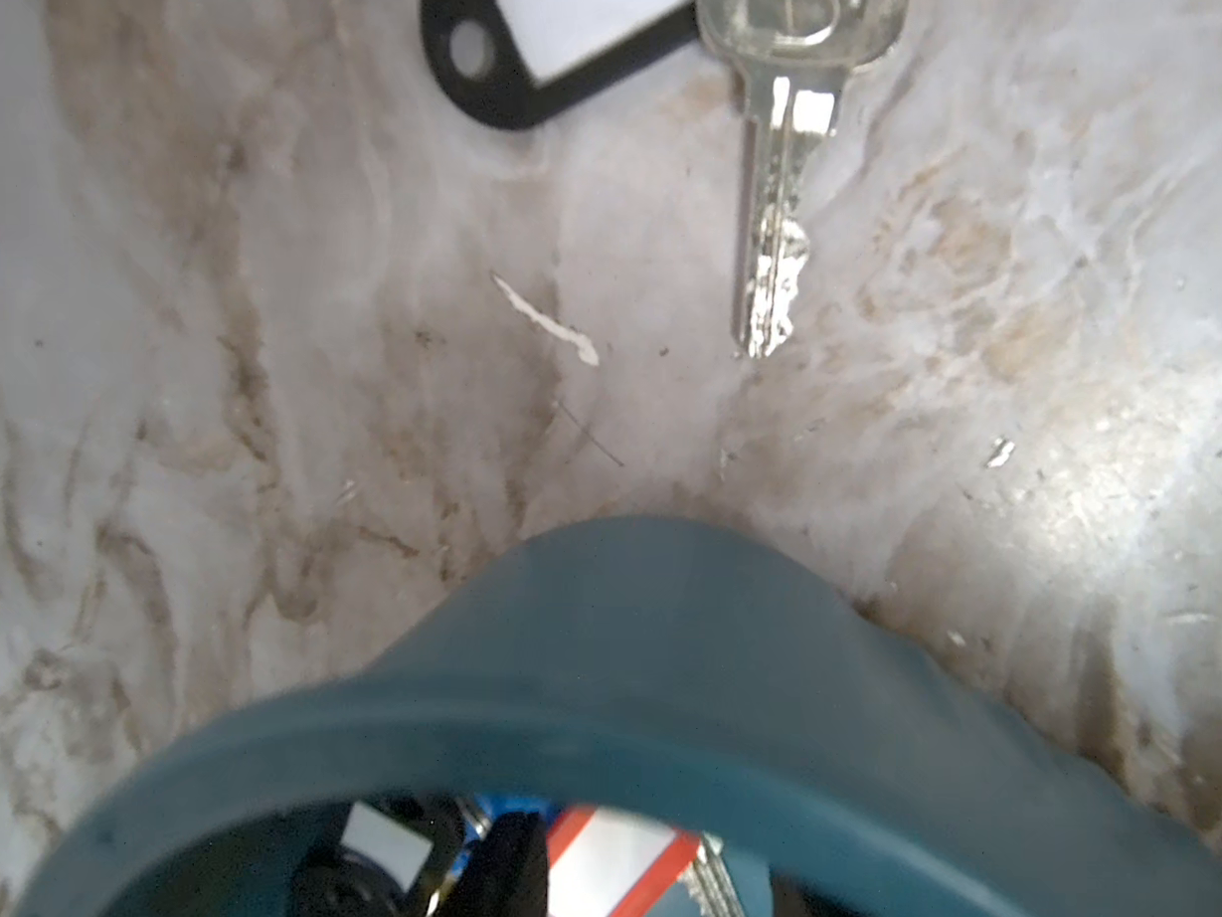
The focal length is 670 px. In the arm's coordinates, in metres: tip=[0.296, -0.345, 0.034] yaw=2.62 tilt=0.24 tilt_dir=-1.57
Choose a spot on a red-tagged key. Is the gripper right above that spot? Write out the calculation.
Red-tagged key: pixel (611, 874)
Where the gripper would land: (679, 739)
Offset right in the image ≈ -0.010 m
Offset up in the image ≈ -0.020 m
Image right, in the arm's axes = (cos(yaw), sin(yaw)) = (cos(2.62), sin(2.62)) = (-0.867, 0.498)
Image up, in the arm's axes = (-sin(yaw), cos(yaw)) = (-0.498, -0.867)
Move = offset right * image right + offset up * image up = -0.010 * (-0.867, 0.498) + (-0.020) * (-0.498, -0.867) = (0.019, 0.012) m
Target = tip + move = (0.296, -0.345) + (0.019, 0.012) = (0.315, -0.333) m
Length of the move = sqrt(0.019^2 + 0.012^2) = 0.022 m
Lined up (within 0.02 m)? 0.022 >= 0.02, so no
